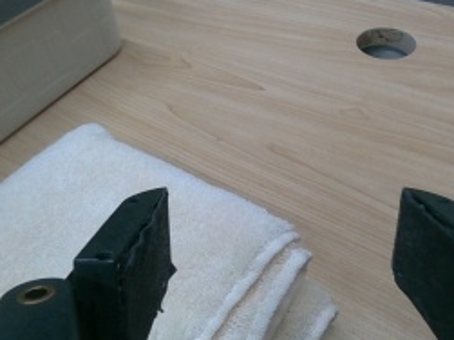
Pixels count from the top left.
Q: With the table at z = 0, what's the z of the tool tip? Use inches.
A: 3.8 in
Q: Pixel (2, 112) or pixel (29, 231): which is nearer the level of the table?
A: Pixel (2, 112)
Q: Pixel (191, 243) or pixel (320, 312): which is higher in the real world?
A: Pixel (191, 243)
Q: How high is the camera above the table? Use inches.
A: 7.4 in
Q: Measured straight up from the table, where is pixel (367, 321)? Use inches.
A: 0.0 in
